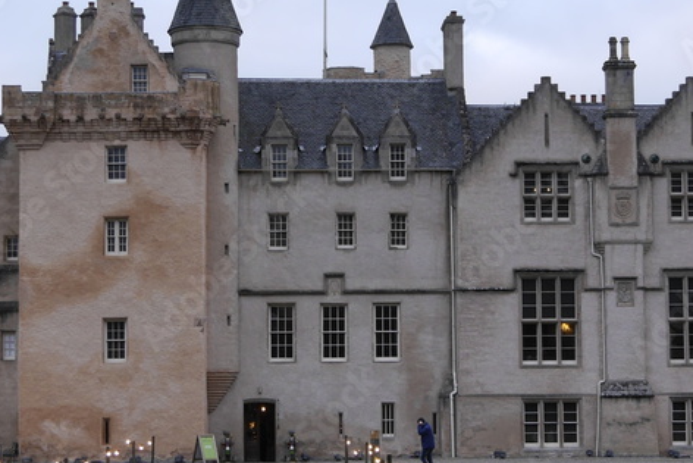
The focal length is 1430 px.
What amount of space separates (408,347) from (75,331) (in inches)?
464

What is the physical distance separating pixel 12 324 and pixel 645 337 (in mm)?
23124

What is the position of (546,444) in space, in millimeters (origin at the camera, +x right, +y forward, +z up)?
(7151, 50952, -7594)

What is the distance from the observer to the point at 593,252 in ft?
169

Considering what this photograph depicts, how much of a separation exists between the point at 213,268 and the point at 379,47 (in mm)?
19025

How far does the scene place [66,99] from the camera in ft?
162

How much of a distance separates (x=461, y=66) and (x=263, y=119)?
26.7ft

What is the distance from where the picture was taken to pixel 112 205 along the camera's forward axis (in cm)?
4957

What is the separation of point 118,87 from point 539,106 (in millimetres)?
15118

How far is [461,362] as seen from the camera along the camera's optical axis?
5108 cm

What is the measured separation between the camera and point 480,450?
50.8m

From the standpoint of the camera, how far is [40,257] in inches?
1934

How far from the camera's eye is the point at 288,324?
169 ft

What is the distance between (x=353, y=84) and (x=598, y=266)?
1183 cm

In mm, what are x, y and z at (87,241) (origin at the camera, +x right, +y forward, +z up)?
(-8876, 49273, -354)

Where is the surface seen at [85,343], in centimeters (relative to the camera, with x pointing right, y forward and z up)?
(-885, 4879, -379)

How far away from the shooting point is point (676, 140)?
171ft

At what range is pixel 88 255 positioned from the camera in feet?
161
